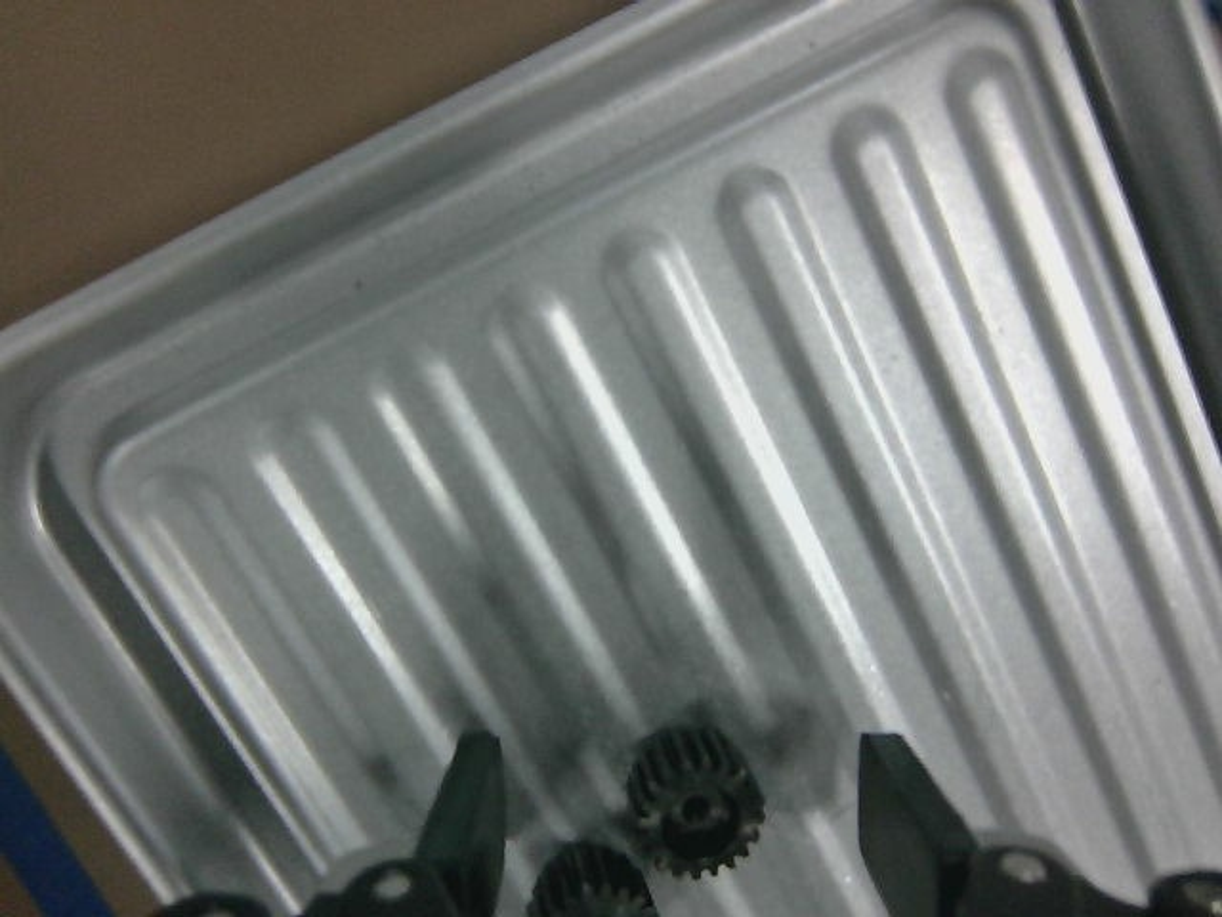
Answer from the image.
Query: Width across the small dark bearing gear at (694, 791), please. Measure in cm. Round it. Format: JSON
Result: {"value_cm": 2}
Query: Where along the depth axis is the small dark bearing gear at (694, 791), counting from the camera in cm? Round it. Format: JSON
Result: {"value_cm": 15}
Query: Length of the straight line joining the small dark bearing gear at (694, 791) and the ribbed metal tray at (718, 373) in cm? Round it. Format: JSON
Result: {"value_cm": 7}
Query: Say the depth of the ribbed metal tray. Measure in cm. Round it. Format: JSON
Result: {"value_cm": 15}
